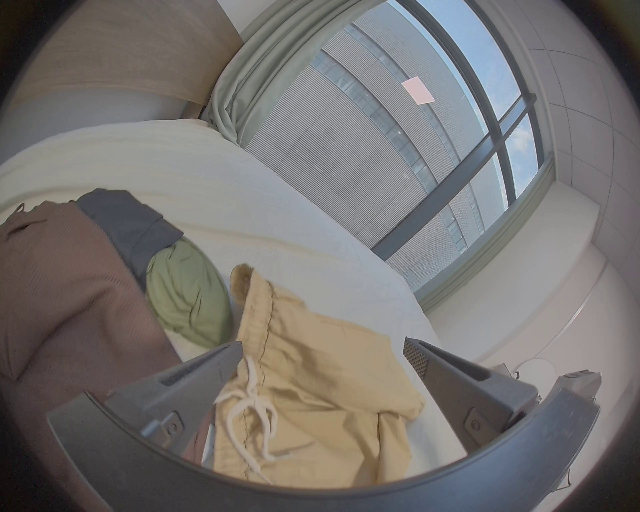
<question>What's the camera's distance to the point at (436,163)?</question>
<answer>109.5cm</answer>
<question>Along the viewing direction, how far away is the point at (407,276)?</question>
<answer>159.1cm</answer>
<question>Where along the depth axis is the point at (293,172), counting from the camera?</question>
<answer>103.9cm</answer>
<question>Work out how far the point at (292,210) is from the camera's viewpoint.</question>
<answer>64.0cm</answer>
<question>Let me know whether the point at (317,204) is farther from the camera than 50cm. True or false?</question>
<answer>true</answer>
<question>Let me know the depth of the point at (365,329).</question>
<answer>41.9cm</answer>
<question>What's the distance between the point at (297,153) and the point at (436,163)?</question>
<answer>106.3cm</answer>
